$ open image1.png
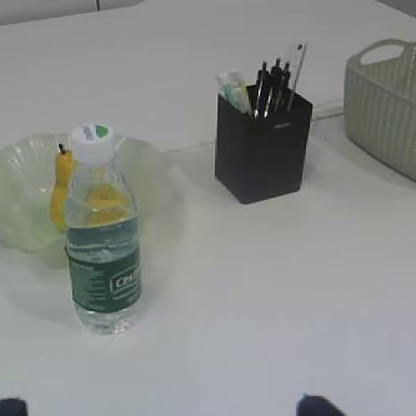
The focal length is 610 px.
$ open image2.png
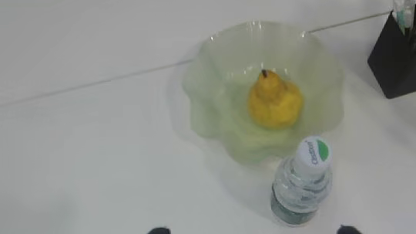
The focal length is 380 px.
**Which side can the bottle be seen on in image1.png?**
left

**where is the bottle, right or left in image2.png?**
right

